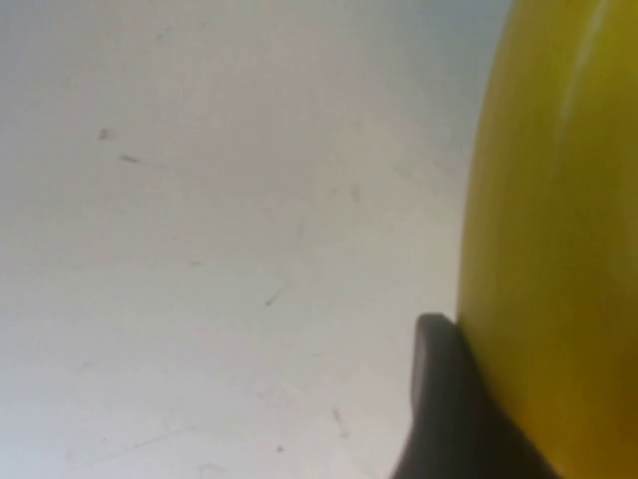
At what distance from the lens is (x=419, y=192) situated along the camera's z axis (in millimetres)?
201

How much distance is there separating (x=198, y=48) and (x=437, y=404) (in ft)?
0.501

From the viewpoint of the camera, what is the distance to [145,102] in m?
0.203

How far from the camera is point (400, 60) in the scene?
194mm

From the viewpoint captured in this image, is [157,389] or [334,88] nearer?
[334,88]

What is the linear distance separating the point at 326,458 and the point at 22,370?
117mm

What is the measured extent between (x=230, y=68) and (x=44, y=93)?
64 millimetres

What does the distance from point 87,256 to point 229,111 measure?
0.239 feet

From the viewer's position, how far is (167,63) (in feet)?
0.654

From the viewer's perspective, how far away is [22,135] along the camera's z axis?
8.23 inches

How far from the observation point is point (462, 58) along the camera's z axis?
0.192 metres

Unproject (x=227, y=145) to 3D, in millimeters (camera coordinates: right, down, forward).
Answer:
(-30, -36, 203)

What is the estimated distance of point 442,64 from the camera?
0.193 m

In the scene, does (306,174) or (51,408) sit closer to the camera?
(306,174)

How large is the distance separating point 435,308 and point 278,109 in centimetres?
8.6

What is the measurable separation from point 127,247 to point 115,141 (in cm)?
3.7

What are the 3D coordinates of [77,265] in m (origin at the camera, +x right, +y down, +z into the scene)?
(-0.085, 0.005, 0.216)

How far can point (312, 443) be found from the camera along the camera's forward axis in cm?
21.9

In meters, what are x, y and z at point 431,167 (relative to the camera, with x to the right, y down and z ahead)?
(0.037, -0.028, 0.199)

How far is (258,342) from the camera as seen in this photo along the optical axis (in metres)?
0.215
